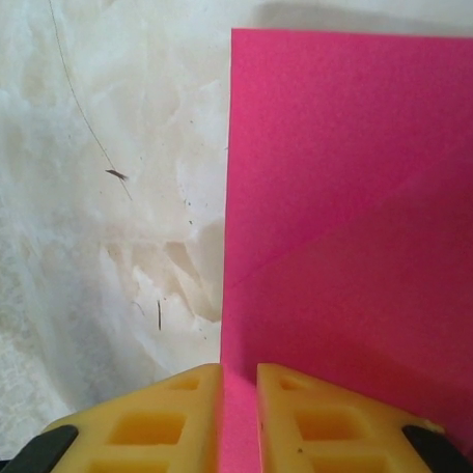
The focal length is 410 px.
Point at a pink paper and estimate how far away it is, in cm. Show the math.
Position in the image: (399, 216)
Endpoints: (394, 404), (407, 38)
Span in the image = sqrt((407 - 394)^2 + (404 - 38)^2) = 366 px
Real span ≈ 5.7 cm
Distance = focal length * real span / span in the image = 410 * 5.7 / 366 = 6.4 cm
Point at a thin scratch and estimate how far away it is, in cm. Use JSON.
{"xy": [75, 94], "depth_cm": 12.9}
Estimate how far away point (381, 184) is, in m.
0.062
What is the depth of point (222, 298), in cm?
9.8
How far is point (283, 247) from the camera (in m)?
0.078
